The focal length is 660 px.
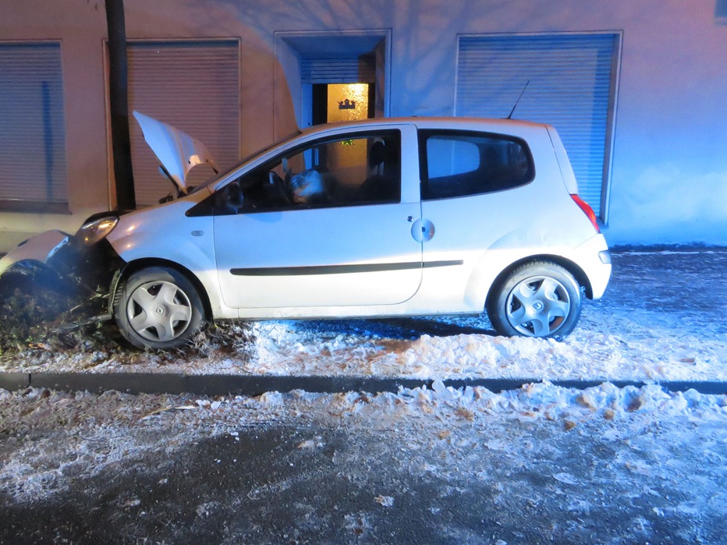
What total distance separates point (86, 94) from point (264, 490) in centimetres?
849

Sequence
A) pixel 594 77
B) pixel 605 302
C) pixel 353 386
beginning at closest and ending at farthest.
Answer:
pixel 353 386 → pixel 605 302 → pixel 594 77

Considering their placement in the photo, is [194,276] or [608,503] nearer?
[608,503]

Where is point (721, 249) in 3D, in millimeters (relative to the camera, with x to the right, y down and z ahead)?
(5030, -318, 9511)

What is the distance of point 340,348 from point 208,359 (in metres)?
1.03

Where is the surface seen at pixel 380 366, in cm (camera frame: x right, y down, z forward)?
(12, 67, 471)

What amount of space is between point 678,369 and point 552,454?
1.50m

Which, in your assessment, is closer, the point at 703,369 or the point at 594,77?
the point at 703,369

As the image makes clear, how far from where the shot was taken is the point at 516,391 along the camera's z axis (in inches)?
176

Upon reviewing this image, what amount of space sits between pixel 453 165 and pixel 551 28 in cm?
533

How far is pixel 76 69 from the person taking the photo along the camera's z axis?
9839 millimetres

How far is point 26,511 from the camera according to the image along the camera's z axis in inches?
120

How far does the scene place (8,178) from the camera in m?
10.6

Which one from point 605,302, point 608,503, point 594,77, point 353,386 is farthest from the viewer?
point 594,77

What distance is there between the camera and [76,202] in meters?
10.2

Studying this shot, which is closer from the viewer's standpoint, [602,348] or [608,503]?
[608,503]

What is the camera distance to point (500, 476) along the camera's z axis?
3.46 meters

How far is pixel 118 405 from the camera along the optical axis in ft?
14.3

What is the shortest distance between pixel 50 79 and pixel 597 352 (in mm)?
9179

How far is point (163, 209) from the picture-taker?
498cm

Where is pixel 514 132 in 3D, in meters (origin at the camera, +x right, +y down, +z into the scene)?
(1.18, -1.09, 5.21)

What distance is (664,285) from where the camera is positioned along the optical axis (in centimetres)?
748

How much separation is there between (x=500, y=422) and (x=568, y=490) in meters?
0.78
